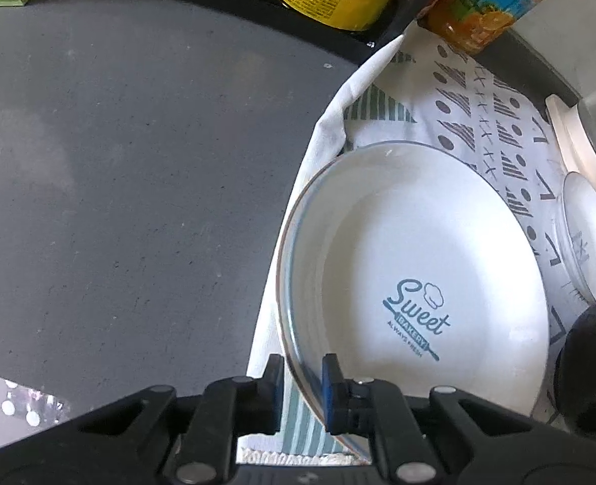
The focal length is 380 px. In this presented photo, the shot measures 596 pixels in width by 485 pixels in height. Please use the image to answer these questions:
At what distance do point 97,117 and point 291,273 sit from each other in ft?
0.53

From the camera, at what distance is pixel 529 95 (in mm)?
436

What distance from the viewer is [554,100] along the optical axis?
1.455 ft

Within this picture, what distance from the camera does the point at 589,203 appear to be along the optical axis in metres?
0.39

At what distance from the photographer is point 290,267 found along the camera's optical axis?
0.558 ft

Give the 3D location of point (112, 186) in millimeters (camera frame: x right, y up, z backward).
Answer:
(-108, 34, -200)

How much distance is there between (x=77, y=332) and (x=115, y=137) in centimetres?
11.9

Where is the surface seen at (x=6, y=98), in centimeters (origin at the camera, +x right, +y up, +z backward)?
(-19.6, 10.2, -18.4)

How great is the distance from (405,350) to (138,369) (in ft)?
0.49

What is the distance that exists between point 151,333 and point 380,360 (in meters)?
0.12

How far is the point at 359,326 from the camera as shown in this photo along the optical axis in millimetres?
200

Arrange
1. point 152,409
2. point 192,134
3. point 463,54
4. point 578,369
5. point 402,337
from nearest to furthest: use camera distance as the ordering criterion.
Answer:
point 152,409, point 402,337, point 192,134, point 578,369, point 463,54

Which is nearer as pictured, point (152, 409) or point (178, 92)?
point (152, 409)

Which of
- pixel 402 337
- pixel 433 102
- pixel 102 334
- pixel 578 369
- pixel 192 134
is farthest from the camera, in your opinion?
pixel 433 102

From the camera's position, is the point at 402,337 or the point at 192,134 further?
the point at 192,134

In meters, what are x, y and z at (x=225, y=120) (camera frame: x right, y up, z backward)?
(-0.049, 0.082, -0.242)

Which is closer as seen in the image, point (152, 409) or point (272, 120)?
point (152, 409)

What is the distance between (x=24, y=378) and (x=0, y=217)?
0.301 ft

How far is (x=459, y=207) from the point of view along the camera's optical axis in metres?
0.24

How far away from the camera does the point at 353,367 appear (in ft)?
0.62

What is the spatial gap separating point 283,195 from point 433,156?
0.329 feet

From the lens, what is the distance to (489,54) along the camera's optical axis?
0.42 meters

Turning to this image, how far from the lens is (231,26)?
27.2 cm
